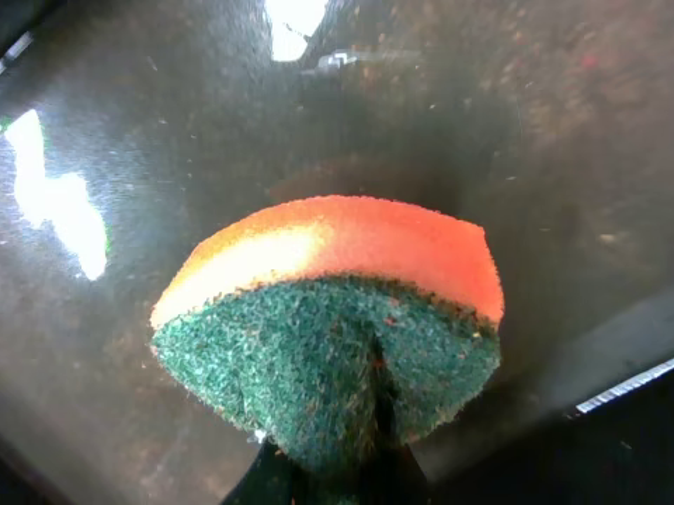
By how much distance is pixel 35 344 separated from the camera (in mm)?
143

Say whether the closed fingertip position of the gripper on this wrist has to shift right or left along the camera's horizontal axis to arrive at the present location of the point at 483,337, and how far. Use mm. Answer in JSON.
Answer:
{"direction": "right", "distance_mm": 23}

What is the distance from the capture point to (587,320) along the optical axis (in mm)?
129

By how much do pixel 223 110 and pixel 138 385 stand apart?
9.0 cm

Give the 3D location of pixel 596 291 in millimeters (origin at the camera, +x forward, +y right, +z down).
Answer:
(126, 72, 11)

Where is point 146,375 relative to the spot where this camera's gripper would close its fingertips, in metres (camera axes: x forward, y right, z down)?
(0.048, -0.059, 0.005)

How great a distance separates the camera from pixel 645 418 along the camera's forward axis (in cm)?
12.4

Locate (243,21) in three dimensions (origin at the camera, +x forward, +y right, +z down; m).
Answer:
(0.111, -0.023, -0.057)

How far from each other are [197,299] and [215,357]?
12 mm

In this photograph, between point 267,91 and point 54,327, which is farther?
point 54,327

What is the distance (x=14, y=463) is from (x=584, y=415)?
187 millimetres

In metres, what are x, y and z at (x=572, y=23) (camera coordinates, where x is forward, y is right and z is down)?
(0.107, 0.056, -0.054)

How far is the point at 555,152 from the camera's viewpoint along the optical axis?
11.6 cm

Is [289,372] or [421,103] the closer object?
[289,372]

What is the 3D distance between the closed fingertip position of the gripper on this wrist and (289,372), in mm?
31

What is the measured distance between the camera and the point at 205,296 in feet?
0.22

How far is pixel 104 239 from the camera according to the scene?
0.13 meters

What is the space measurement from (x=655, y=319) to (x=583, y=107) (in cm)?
6.3

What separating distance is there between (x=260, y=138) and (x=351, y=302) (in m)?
0.07

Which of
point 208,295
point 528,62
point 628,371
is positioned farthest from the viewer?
point 628,371

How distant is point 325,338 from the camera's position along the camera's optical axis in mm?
67

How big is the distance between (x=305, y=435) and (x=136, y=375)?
94 millimetres

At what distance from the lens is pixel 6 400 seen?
0.492ft

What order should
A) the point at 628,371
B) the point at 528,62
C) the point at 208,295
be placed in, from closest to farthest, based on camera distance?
1. the point at 208,295
2. the point at 528,62
3. the point at 628,371

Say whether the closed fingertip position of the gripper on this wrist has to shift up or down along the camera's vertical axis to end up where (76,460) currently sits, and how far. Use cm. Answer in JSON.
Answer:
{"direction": "down", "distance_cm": 3.8}

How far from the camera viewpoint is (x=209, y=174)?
0.404 ft

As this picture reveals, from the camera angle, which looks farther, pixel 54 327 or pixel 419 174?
pixel 54 327
